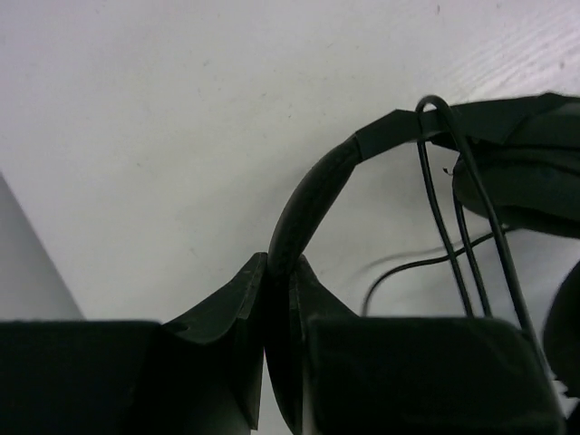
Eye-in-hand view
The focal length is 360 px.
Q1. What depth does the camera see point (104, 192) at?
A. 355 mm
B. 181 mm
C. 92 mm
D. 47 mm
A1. A

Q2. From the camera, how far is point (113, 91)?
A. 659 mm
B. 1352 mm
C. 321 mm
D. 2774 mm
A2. C

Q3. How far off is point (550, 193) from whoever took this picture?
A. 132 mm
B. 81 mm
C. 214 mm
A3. A

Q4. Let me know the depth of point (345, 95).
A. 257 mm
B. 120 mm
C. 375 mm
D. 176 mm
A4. A

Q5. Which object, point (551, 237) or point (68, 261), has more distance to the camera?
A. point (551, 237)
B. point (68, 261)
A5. B

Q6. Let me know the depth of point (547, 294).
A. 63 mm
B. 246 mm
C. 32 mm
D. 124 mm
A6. B

